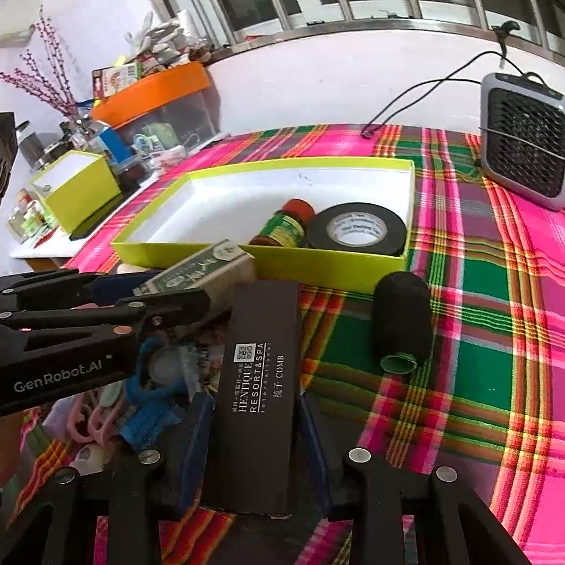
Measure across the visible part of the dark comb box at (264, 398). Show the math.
Real size ≈ 3.2 cm
Opposite edges: (216, 394), (295, 401)
Size in the image = √((295 − 216)² + (401 − 394)²) = 79 px
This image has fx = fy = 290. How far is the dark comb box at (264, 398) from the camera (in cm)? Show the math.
Distance from the camera = focal length × real size ÷ size in the image = 290 × 3.2 ÷ 79 = 11.7 cm
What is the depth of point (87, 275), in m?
0.151
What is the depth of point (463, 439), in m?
0.106
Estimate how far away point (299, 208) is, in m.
0.206
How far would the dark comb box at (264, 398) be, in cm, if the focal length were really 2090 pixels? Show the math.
Distance from the camera = focal length × real size ÷ size in the image = 2090 × 3.2 ÷ 79 = 84.7 cm
